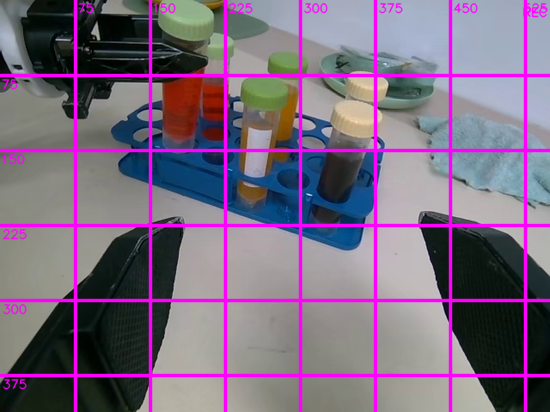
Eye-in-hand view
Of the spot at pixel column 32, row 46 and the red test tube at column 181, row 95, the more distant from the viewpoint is the red test tube at column 181, row 95.
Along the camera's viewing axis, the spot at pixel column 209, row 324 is 231 millimeters out.
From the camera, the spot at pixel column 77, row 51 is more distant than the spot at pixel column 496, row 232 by 129 millimeters.
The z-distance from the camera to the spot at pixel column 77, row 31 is 205 millimeters.
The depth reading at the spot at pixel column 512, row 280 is 65 millimeters.
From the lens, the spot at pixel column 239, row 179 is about 283 millimeters away.
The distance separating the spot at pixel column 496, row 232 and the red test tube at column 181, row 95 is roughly 232 millimeters.
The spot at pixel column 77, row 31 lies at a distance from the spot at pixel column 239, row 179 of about 147 millimeters.
